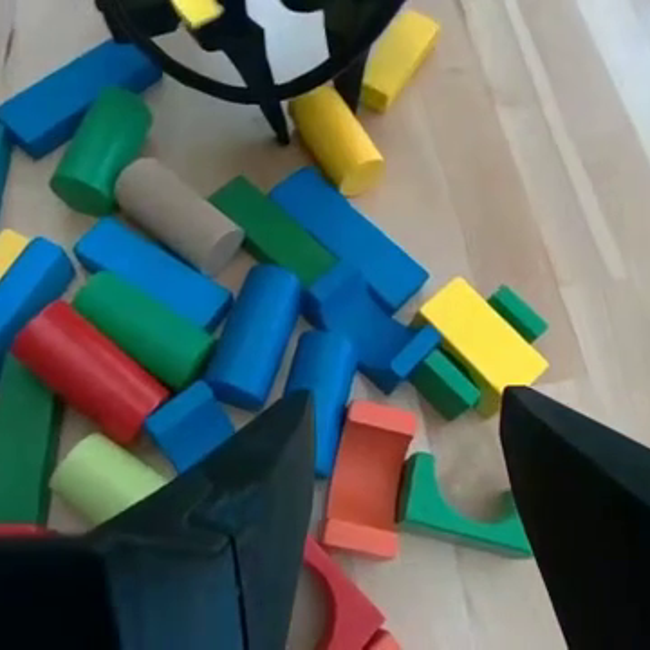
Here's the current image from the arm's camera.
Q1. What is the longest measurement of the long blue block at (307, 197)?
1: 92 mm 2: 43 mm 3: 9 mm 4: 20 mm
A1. 1

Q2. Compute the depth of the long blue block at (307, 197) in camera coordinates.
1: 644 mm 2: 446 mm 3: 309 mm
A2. 3

